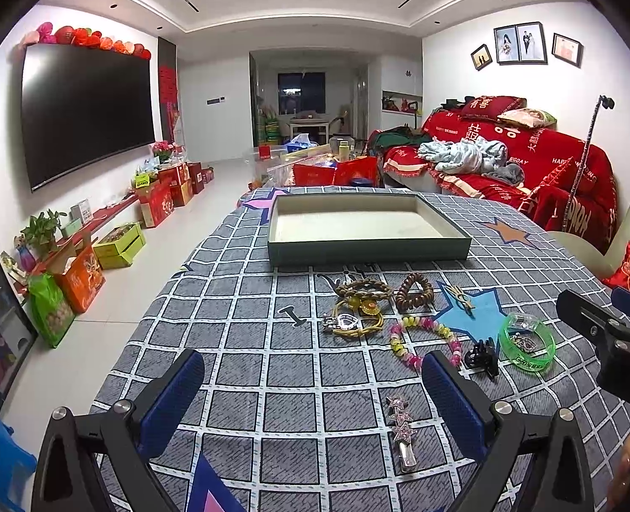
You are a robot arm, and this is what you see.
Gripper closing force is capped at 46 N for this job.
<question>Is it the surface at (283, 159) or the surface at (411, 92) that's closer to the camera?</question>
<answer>surface at (283, 159)</answer>
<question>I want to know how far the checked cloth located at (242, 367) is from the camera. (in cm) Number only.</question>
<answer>19.9</answer>
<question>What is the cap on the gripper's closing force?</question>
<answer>46 N</answer>
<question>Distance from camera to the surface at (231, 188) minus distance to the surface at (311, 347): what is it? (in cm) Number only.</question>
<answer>266.7</answer>
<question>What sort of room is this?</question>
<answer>It looks like a living room, with a sofa and a large wall-mounted TV.</answer>
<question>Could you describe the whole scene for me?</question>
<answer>In the foreground, black gripper arms with blue pads extend over a grey checked tablecloth with star shapes, where bracelets and small ornaments lie near an empty shallow box. Behind the table, a sofa with red covers stands on the right under framed pictures, and a big TV hangs on the left wall. Bags, boxes and a potted plant line the left side of the room.</answer>
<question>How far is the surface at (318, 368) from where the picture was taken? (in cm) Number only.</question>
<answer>19.9</answer>
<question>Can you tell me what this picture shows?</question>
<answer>Two gripper jaws reach over a cloth-covered table holding bracelets and other small trinkets in front of a shallow open box, with a home interior behind.</answer>
